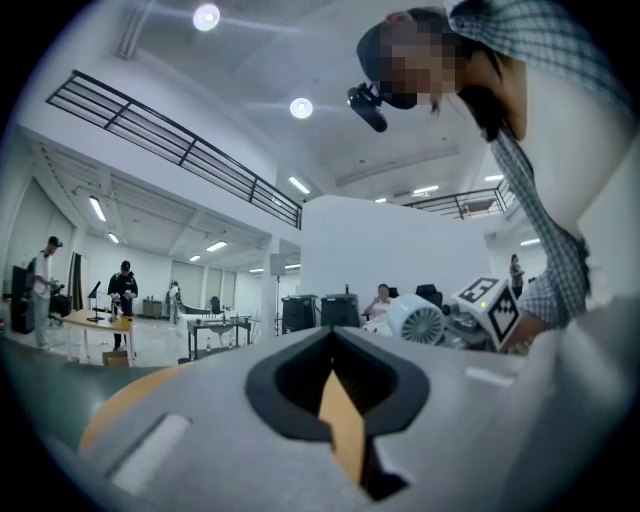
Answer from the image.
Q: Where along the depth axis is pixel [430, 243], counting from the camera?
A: 214.3 cm.
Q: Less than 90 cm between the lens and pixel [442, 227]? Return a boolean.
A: False
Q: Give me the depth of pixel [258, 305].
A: It's roughly 512.5 cm from the lens.
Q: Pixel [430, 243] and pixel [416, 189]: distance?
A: That's roughly 472.9 cm.
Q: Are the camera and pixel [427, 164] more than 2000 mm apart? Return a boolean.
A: True
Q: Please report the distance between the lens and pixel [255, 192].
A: Close to 278.0 cm.
